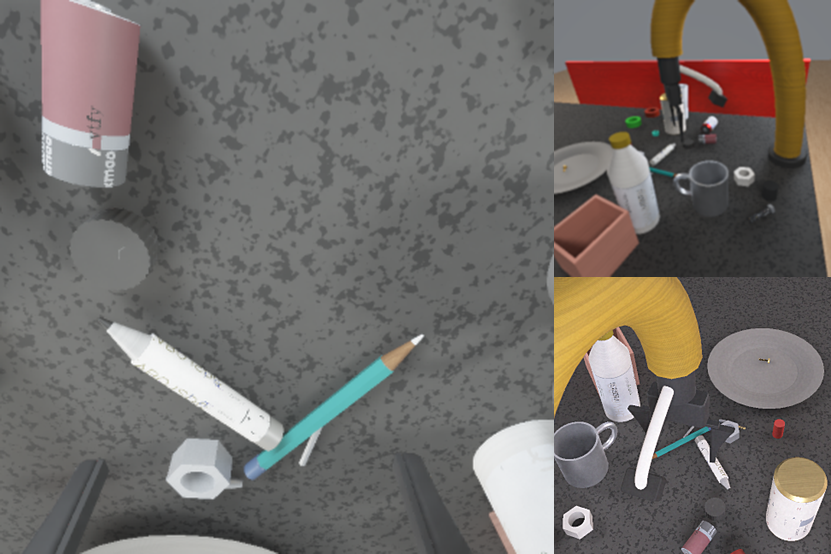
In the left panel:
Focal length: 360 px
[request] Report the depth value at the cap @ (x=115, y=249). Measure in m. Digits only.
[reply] 0.141
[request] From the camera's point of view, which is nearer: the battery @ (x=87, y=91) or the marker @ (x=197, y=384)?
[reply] battery
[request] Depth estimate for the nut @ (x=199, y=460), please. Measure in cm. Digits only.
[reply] 20.4
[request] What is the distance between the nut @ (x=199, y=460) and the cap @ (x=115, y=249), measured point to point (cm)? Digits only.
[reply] 13.3
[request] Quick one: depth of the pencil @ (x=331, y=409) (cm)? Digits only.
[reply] 19.3
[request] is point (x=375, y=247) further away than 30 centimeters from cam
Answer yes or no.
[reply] no
